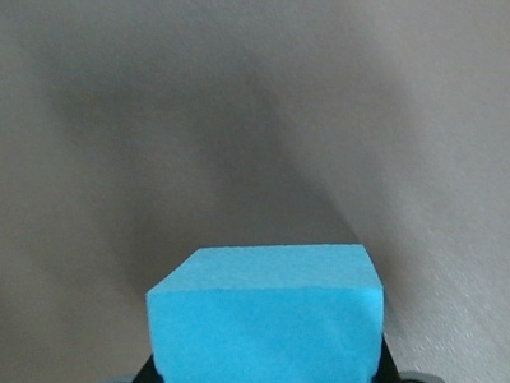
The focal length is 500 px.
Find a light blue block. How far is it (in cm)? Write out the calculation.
Position in the image: (268, 333)
Opposite edges: (154, 356), (379, 356)
Span in the image = 379 - 154 = 225 px
True span ≈ 5.5 cm
Distance = focal length × true span / span in the image = 500 × 5.5 / 225 = 12.2 cm
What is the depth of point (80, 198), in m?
0.179
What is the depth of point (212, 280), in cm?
12.9
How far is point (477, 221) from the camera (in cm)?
17.5
